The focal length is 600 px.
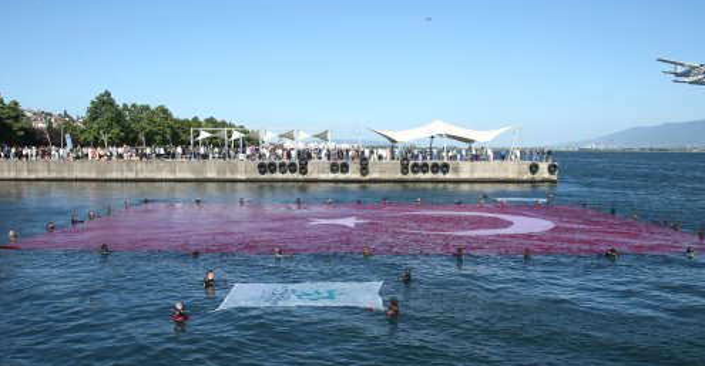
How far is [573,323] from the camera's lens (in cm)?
2304

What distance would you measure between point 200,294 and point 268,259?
6793 millimetres

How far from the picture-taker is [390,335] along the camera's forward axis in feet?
71.0

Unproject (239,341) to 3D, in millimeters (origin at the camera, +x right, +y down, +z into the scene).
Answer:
(-3949, 5555, 21355)

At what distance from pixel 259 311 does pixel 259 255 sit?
32.9 ft

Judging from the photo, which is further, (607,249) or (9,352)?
(607,249)

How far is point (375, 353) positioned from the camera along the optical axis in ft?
65.9

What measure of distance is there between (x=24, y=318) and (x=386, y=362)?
47.6ft

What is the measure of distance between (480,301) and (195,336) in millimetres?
11830

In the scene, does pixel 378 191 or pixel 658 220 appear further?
pixel 378 191

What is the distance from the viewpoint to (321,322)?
23.1 meters

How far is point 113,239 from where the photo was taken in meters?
39.5

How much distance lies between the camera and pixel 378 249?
36248mm

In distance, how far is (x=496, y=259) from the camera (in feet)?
112

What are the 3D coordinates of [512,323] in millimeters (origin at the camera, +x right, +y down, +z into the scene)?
(6090, 5380, 22985)

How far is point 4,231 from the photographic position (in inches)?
1676

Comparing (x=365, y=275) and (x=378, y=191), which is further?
(x=378, y=191)

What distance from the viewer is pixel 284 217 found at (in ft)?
163

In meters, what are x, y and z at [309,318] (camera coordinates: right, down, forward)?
(-1.66, 5.27, 23.61)

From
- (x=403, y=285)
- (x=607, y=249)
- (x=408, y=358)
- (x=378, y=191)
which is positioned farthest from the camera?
(x=378, y=191)

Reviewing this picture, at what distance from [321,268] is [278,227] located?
1397cm

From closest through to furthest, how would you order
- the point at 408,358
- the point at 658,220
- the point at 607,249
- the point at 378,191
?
the point at 408,358 → the point at 607,249 → the point at 658,220 → the point at 378,191

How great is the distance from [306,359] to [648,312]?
47.5ft
